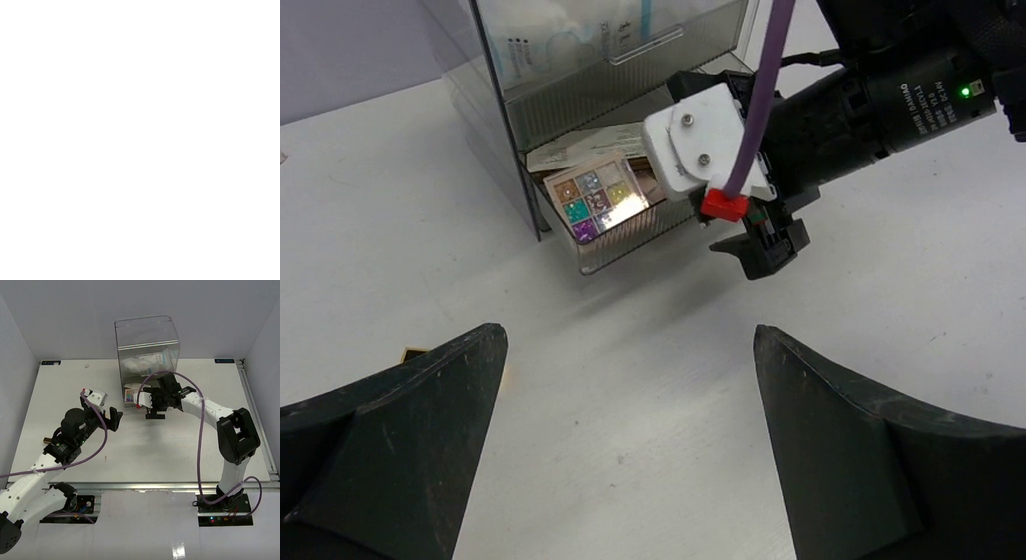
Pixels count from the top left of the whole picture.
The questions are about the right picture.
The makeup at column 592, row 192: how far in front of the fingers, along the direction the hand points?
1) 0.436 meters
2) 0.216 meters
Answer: 2
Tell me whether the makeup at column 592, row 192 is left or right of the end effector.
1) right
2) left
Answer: 2
